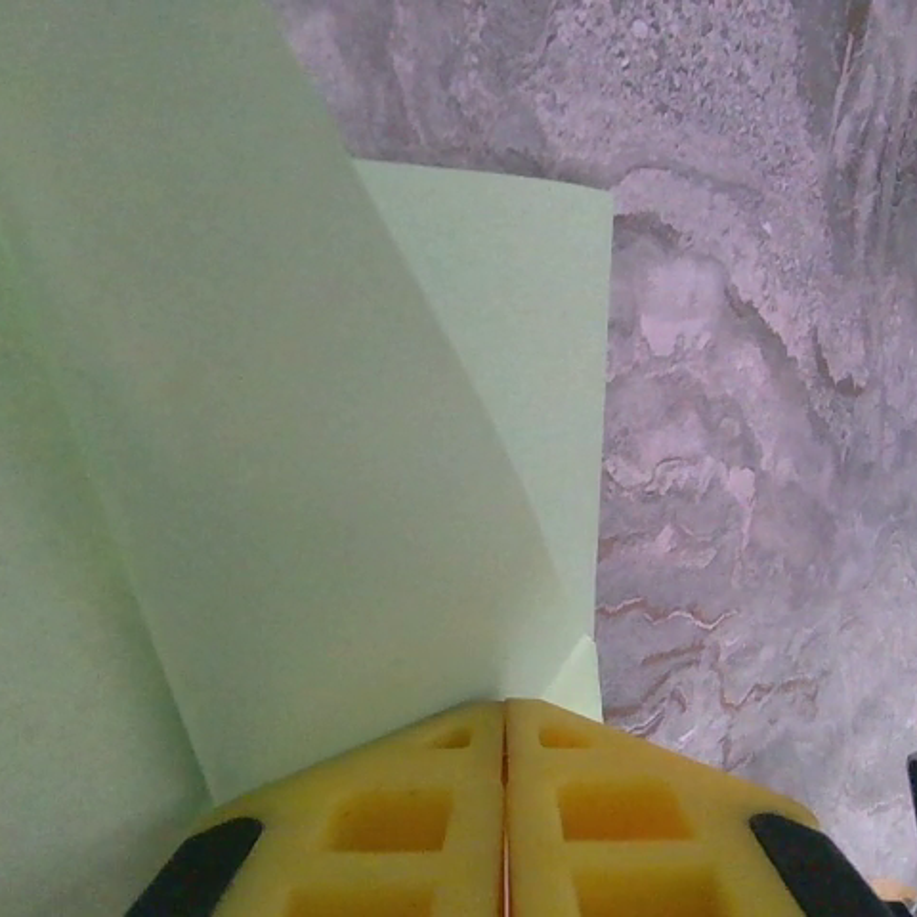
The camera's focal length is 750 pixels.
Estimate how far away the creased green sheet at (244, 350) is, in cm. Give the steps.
Actual size ≈ 3.3 cm
Edges: (71, 417), (418, 284)
Apparent size = sqrt((418 - 71)^2 + (417 - 284)^2) = 372 px
Depth = focal length * actual size / apparent size = 750 * 3.3 / 372 = 6.7 cm
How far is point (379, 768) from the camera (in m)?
0.072
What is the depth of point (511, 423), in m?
0.088
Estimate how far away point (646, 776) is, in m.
0.070
